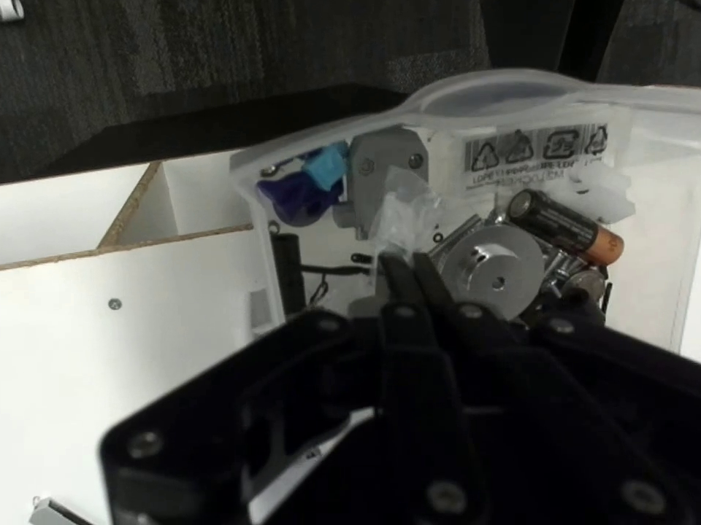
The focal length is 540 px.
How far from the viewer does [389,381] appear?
0.094 meters

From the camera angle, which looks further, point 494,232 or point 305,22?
point 305,22

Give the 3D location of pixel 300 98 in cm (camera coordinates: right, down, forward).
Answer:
(-9.4, -30.6, 99.1)

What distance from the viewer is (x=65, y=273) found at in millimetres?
302

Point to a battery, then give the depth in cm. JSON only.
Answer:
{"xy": [568, 227], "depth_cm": 22.0}

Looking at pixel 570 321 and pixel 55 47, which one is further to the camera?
pixel 55 47

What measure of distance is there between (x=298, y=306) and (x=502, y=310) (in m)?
0.085

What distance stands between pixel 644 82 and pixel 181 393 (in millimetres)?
1368

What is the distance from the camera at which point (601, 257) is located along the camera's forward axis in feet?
0.758

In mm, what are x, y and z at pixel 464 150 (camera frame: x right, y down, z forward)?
(40, -40, 195)

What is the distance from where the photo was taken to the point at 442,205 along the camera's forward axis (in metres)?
0.201

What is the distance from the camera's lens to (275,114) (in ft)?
2.708

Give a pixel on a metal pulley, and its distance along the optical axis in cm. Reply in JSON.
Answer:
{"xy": [493, 272], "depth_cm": 21.9}

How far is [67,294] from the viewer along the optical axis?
30.7cm

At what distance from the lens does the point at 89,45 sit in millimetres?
940

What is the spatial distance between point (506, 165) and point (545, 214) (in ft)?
0.093

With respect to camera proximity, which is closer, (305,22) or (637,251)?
(637,251)

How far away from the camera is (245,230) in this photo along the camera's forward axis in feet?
1.049

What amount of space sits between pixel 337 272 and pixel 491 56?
101.4 cm
